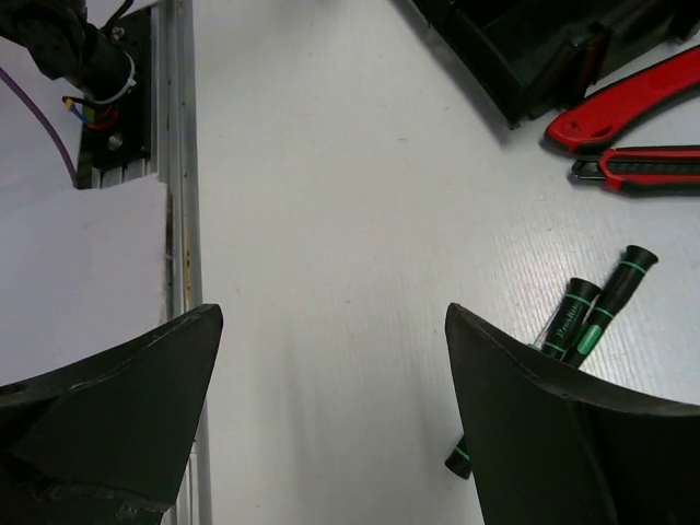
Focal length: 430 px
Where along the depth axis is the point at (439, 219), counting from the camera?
Roughly 33.5cm from the viewpoint.
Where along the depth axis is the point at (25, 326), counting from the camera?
Roughly 43.7cm from the viewpoint.
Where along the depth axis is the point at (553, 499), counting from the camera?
Roughly 7.4cm from the viewpoint.
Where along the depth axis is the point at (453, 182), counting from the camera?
Roughly 34.0cm from the viewpoint.
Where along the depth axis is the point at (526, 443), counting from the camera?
Roughly 8.4cm from the viewpoint.
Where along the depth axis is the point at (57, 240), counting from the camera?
Roughly 45.7cm from the viewpoint.
